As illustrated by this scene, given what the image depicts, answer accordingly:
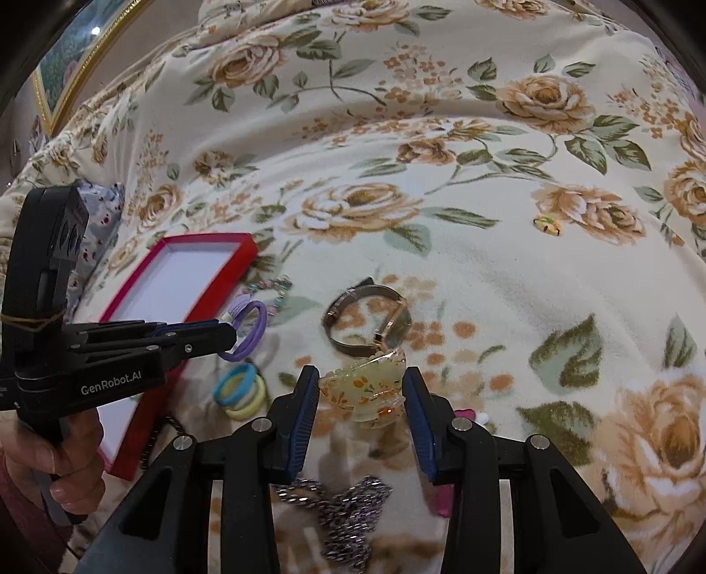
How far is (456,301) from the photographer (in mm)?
181

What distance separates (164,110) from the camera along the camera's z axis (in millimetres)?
388

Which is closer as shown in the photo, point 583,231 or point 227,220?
point 583,231

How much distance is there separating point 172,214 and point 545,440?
676 mm

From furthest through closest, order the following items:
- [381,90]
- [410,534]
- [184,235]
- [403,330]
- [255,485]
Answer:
1. [381,90]
2. [184,235]
3. [403,330]
4. [410,534]
5. [255,485]

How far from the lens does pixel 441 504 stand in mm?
100

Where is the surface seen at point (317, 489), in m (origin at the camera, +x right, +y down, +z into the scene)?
(-0.022, 0.102, 0.122)

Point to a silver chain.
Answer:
[344,507]

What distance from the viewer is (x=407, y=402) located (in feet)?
0.34

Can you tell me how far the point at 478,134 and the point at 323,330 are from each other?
1.252 ft

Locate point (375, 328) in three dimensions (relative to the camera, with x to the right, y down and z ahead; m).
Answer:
(0.012, 0.018, 0.187)

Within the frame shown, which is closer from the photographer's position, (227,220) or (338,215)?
(338,215)

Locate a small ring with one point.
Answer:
[547,225]

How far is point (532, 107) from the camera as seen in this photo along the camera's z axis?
11.74 inches

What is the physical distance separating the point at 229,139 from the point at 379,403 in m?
0.57

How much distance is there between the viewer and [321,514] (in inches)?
4.37

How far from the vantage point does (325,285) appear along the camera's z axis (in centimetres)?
22.5

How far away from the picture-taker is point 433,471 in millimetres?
64

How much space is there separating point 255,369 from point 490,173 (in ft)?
1.08
